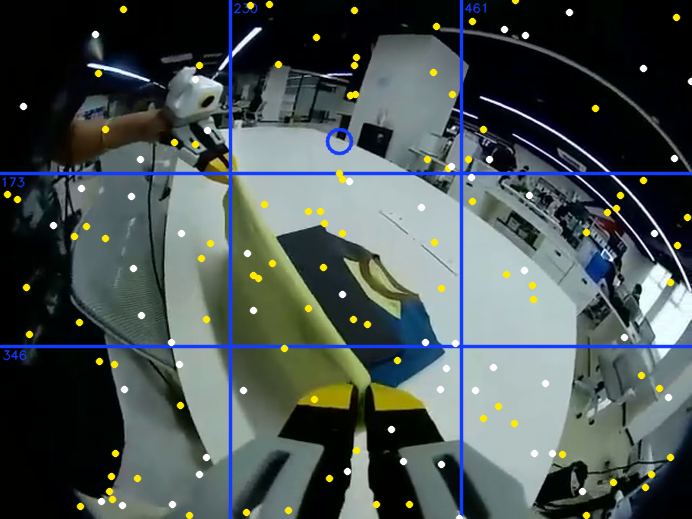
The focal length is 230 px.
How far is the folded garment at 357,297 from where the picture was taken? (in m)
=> 0.352m, roughly.
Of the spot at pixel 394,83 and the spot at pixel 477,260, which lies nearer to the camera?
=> That's the spot at pixel 477,260.
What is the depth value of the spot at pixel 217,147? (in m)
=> 0.244m from the camera.
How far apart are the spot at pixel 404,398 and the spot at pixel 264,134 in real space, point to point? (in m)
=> That's roughly 1.605m.
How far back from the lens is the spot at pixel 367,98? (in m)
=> Depth: 2.505m.
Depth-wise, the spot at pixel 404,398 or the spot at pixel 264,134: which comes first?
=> The spot at pixel 404,398, by the look of it.
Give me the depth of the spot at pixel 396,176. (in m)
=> The spot at pixel 396,176 sits about 0.985m away.
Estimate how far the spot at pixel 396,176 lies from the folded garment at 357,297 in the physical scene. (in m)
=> It's about 0.829m.
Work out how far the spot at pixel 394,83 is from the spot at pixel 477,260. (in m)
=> The distance is about 2.994m.
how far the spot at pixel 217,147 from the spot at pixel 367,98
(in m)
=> Roughly 3.278m in a straight line.
